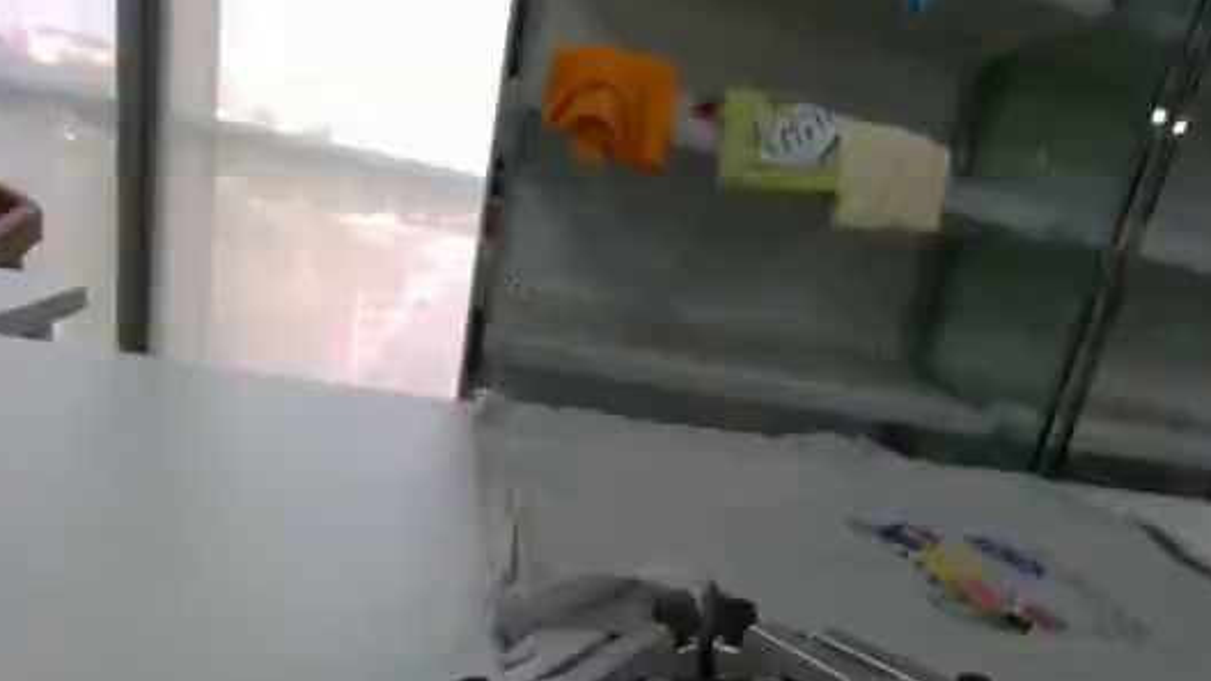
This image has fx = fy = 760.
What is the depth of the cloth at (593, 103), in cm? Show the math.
Real size ≈ 17.7 cm
Edges: (547, 97), (672, 114)
Size in the image = sqrt((672 - 547)^2 + (114 - 97)^2) = 126 px
Depth = focal length * real size / size in the image = 760 * 17.7 / 126 = 106.8 cm
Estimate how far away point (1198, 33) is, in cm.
110.1
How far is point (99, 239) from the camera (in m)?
1.542
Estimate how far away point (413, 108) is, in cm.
154.3
